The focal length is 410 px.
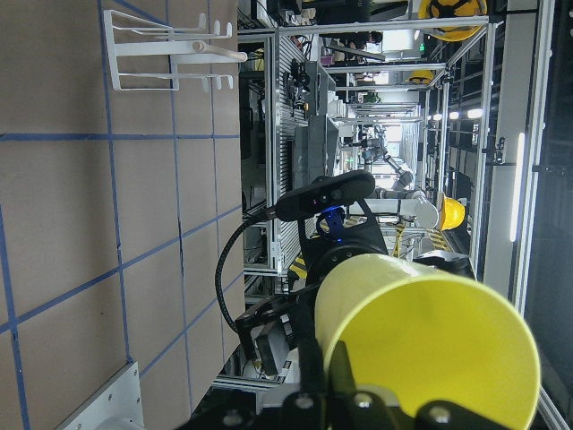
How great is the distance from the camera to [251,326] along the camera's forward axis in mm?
282

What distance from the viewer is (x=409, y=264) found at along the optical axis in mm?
171

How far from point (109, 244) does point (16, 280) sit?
20.1cm

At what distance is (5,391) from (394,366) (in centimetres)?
56.1

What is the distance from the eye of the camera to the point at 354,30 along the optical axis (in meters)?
1.754

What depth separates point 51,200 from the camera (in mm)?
603

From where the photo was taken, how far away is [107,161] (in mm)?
728

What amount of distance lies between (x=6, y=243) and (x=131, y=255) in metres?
0.284

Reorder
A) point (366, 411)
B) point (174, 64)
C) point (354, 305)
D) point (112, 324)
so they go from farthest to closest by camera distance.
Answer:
point (174, 64), point (112, 324), point (354, 305), point (366, 411)

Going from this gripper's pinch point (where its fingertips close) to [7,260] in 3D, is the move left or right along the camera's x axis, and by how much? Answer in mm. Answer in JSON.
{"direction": "left", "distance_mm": 378}

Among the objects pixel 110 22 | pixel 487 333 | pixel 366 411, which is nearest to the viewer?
pixel 366 411

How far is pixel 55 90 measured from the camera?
60.3 cm

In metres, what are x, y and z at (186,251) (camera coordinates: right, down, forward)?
(-0.263, 0.094, 1.050)

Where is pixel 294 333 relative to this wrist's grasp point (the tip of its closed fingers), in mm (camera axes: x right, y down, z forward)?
(-10, 18, 106)

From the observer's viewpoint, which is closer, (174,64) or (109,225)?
(109,225)

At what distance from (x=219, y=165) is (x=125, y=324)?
23.07 inches

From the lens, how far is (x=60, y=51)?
0.608m

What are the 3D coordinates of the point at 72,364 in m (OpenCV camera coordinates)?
(-0.349, 0.240, 0.662)

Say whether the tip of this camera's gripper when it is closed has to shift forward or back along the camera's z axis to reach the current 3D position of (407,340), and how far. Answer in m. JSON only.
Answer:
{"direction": "forward", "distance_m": 0.050}

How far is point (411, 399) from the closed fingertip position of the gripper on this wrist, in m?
0.066

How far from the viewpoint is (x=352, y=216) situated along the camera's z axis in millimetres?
346

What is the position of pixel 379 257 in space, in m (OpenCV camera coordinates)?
(0.042, 0.020, 0.195)

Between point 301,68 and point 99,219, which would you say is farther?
point 301,68

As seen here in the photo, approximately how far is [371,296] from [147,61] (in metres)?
0.836

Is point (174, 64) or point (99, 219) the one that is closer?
point (99, 219)

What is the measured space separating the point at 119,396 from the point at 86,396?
8.9 cm

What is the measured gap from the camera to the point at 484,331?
0.583ft
